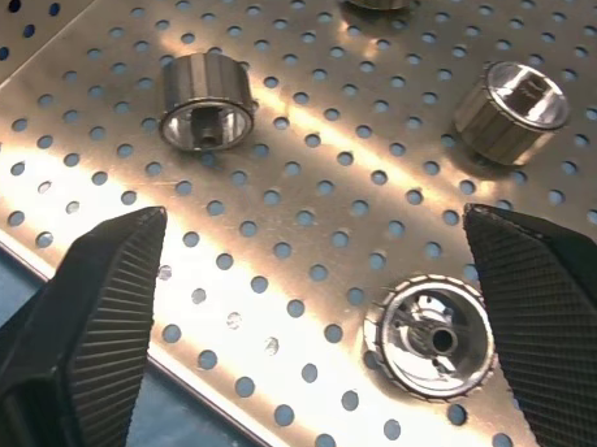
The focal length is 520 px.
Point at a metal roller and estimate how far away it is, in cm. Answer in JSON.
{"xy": [207, 100], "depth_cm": 18.3}
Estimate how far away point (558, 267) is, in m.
0.074
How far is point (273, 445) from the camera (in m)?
0.162
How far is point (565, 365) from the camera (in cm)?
7.1
